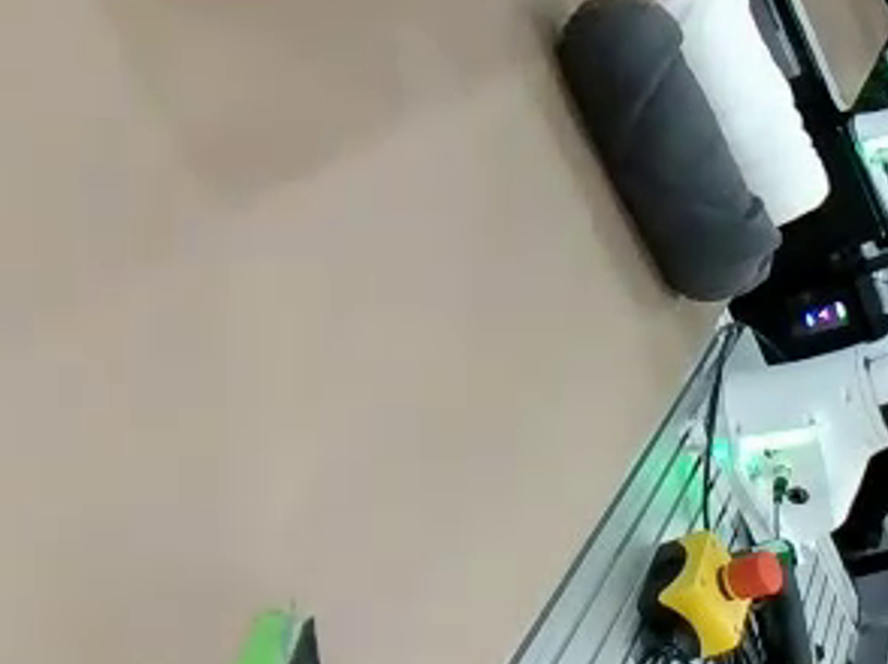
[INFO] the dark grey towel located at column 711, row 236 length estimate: 20.9 cm
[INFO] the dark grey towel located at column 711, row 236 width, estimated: 7.6 cm
